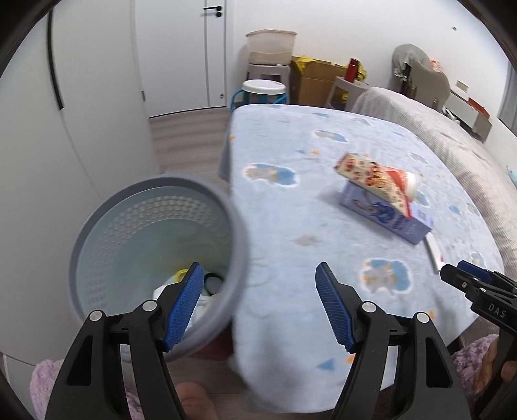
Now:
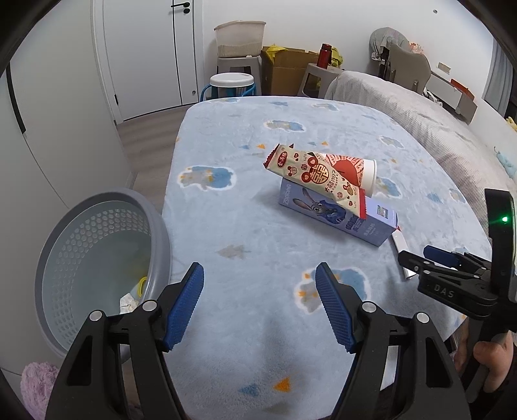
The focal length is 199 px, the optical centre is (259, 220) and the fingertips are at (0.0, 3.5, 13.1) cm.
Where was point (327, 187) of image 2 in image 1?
[385, 191]
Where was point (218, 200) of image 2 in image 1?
[286, 196]
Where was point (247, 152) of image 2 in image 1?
[304, 156]
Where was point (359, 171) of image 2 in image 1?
[404, 180]
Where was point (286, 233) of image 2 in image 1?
[348, 228]
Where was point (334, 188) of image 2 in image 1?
[390, 192]
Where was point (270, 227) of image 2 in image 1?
[335, 223]
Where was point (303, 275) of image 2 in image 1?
[364, 263]
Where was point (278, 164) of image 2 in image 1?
[346, 169]
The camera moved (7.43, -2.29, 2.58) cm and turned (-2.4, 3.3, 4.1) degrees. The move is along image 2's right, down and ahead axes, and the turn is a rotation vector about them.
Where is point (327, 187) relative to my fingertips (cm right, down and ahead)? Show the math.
Same point in image 1: (385, 191)
Lens distortion: too large to triangulate
Estimated depth ≈ 19.6 cm
Right of the camera ≈ 7.0 cm
Down from the camera ≈ -3.4 cm
From the fingertips = (right, down, depth) - fingertips = (7.0, -3.4, 19.6) - (0.0, 3.5, 13.1) = (7.0, -6.9, 6.5) cm
Between the fingers? no
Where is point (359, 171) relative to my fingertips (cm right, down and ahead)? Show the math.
Same point in image 1: (404, 180)
Lens distortion: too large to triangulate
Estimated depth ≈ 22.0 cm
Right of the camera ≈ 12.5 cm
Down from the camera ≈ -6.2 cm
From the fingertips = (right, down, depth) - fingertips = (12.5, -6.2, 22.0) - (0.0, 3.5, 13.1) = (12.5, -9.7, 8.9) cm
Between the fingers? no
